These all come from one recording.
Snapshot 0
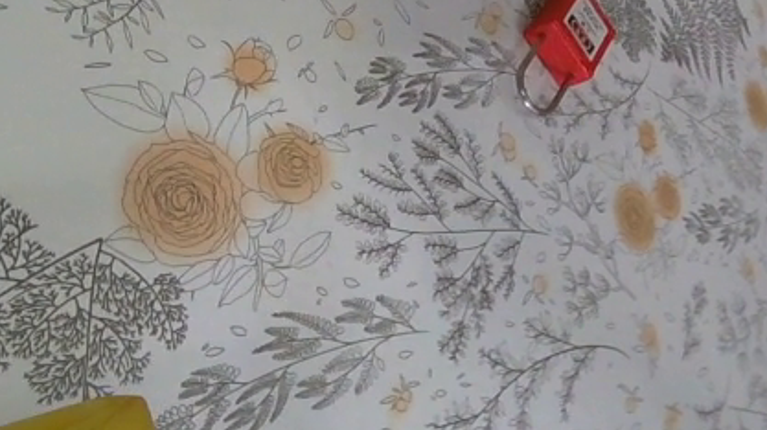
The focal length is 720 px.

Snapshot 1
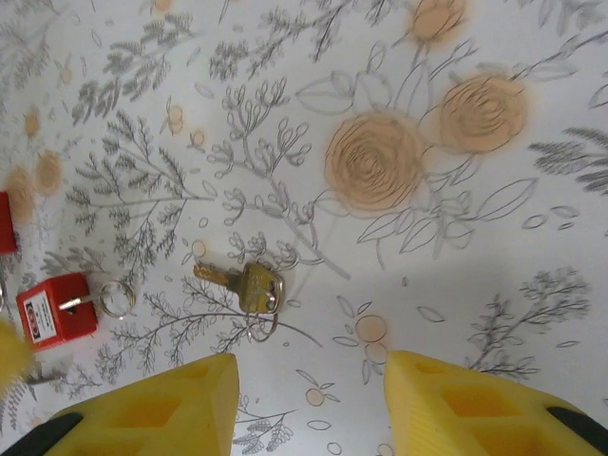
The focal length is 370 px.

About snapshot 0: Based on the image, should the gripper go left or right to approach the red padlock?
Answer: Right.
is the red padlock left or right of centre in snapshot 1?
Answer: Left.
